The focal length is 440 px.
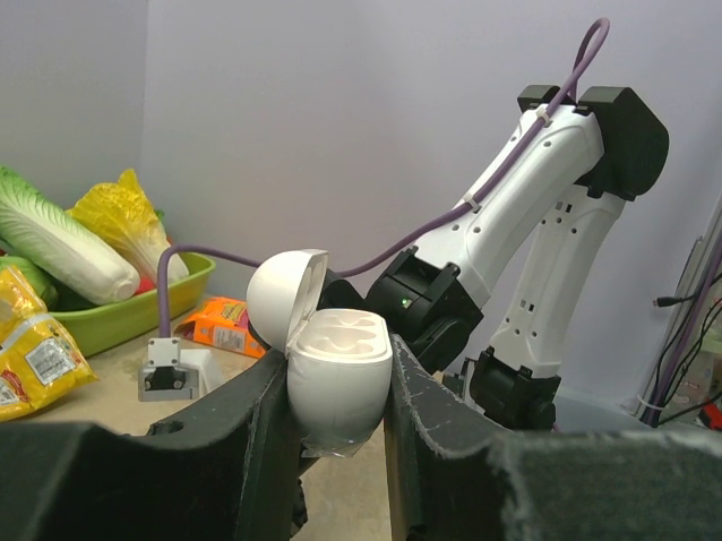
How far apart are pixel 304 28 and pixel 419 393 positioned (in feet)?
2.611

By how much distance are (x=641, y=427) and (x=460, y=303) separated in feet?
1.832

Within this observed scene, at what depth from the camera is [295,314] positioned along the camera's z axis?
0.369ft

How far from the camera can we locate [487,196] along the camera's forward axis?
35.6 cm

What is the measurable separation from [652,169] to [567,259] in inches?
4.24

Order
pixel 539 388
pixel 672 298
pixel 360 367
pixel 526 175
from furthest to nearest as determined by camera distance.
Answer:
pixel 672 298
pixel 539 388
pixel 526 175
pixel 360 367

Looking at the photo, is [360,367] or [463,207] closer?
[360,367]

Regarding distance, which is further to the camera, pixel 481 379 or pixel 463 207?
pixel 481 379

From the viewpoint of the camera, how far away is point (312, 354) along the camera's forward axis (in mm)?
108

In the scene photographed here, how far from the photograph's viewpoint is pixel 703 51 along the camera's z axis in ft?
1.951

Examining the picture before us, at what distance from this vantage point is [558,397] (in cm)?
72.6

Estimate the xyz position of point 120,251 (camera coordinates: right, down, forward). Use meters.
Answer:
(-0.358, -0.028, 0.658)

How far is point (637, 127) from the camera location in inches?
14.08

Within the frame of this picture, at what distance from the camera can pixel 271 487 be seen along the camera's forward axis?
8.4 centimetres

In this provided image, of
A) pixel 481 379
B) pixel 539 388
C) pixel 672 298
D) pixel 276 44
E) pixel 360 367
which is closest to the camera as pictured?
pixel 360 367

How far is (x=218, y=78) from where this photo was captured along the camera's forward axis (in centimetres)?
81.5

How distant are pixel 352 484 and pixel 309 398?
1.343ft

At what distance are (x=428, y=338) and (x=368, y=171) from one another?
1.673 ft

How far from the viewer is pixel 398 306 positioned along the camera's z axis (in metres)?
0.328

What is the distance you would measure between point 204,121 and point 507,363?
2.312 feet

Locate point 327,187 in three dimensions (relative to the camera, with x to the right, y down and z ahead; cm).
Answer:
(-6.0, -15.0, 79.9)

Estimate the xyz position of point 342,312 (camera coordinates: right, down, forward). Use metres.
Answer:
(-0.006, 0.013, 0.139)

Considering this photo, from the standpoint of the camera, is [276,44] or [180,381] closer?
[180,381]
